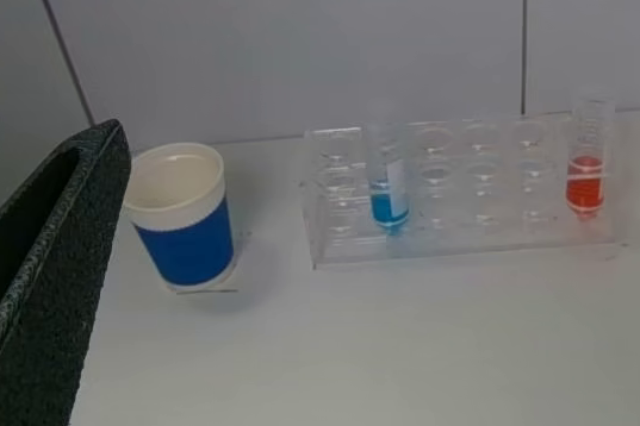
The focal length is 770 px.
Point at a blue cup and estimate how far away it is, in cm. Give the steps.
Pixel: (176, 185)
Endpoints: (169, 145), (185, 291)
Span in pixels = sqrt((185 - 169)^2 + (291 - 145)^2) = 147 px
Real span ≈ 10.9 cm
Depth = focal length * real span / span in pixels = 770 * 10.9 / 147 = 57.1 cm
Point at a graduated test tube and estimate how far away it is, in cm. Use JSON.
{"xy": [590, 111], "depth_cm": 68.5}
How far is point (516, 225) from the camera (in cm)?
59.4
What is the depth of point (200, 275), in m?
0.569
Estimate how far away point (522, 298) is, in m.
0.539
